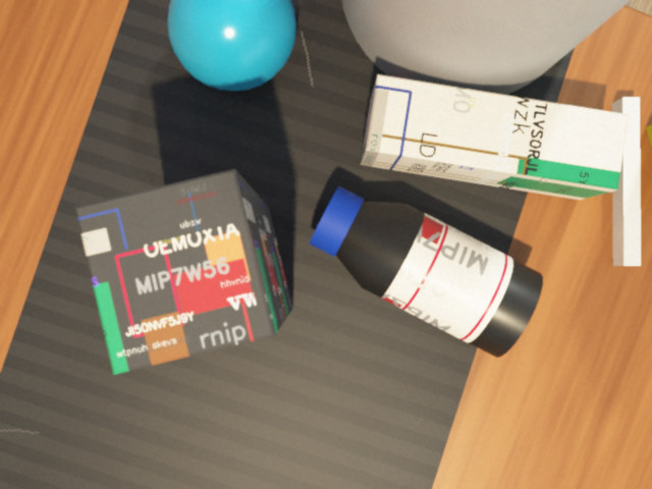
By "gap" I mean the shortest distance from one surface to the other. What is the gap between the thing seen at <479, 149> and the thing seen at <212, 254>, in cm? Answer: 5.0 centimeters
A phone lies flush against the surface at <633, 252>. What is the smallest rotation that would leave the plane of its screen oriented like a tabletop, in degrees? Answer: 0 degrees
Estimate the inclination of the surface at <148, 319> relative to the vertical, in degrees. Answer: 90 degrees
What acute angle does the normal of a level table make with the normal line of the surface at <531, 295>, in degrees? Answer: 24 degrees
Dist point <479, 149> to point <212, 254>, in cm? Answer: 14.2 centimeters
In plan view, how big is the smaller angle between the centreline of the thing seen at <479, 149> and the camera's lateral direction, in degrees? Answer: 9 degrees
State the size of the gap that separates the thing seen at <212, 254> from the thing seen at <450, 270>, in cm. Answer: 1.5 centimeters
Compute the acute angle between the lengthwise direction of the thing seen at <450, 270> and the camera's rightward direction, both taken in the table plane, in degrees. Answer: 27 degrees
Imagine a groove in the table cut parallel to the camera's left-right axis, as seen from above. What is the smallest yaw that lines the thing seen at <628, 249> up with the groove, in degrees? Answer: 90 degrees
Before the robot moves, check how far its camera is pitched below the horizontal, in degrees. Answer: 88 degrees
